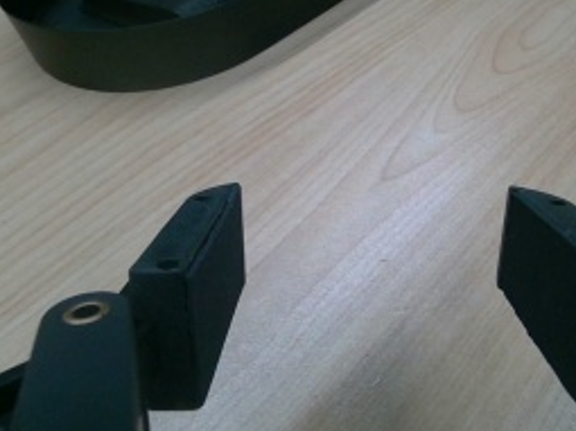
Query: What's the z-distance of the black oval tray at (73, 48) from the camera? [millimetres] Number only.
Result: 210
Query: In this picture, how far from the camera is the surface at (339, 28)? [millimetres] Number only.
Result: 233
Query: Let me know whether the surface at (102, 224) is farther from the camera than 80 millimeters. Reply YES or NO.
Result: YES.
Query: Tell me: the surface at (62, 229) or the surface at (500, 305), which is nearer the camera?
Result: surface at (500, 305)
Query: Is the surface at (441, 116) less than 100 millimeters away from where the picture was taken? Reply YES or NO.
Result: NO.
